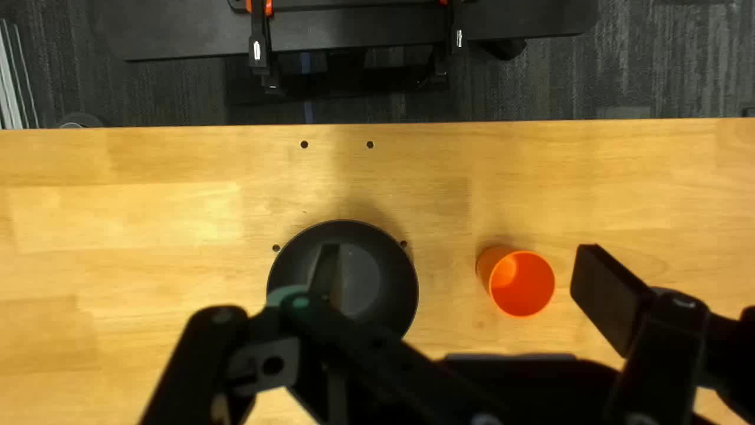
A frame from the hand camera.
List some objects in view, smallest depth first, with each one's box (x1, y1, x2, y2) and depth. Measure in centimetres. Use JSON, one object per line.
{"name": "orange cup", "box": [476, 246, 555, 316], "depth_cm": 54.5}
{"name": "black bowl", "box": [267, 220, 418, 336], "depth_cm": 55.5}

